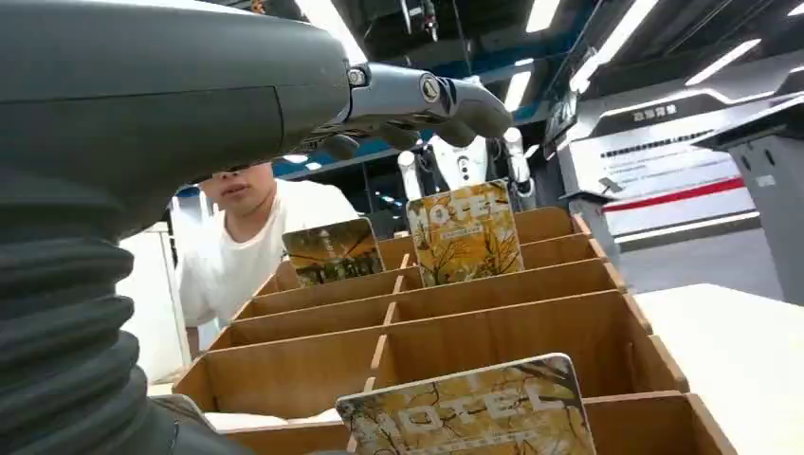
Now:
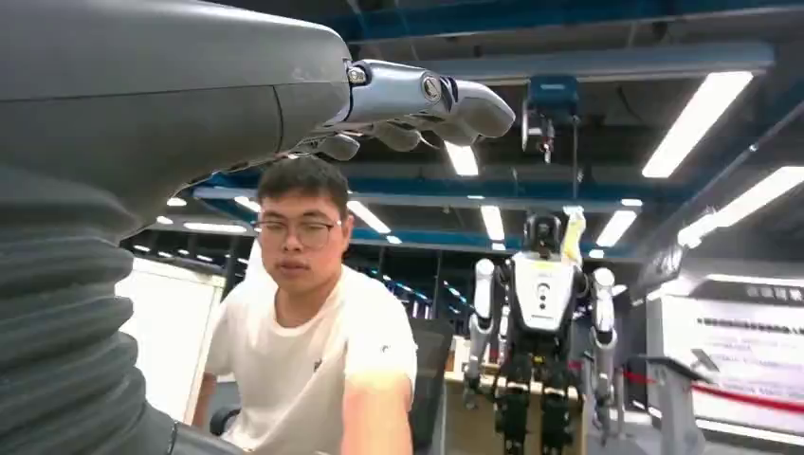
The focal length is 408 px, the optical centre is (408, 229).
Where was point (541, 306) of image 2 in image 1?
[465, 177]
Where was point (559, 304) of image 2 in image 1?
[480, 171]
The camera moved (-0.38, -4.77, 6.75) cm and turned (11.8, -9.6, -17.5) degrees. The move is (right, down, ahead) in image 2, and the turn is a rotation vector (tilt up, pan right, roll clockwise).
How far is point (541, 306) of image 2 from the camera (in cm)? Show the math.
In image 1: (465, 177)
Lens distortion: small
Without the rotation = (465, 177) rotated by (-11.8, 9.6, 17.5) degrees = (537, 291)
Parallax in y = 291 - 306 = -15 px
Pixels from centre = 291 - 229 = 62 px
Depth = (focal length × move down - pixels from centre × move ahead) / parallax = (408 × (-4.77) - 62 × 6.75) / (-15) = (-1946.16 - 418.5) / (-15) = -2364.66 / (-15) = 157.6 cm
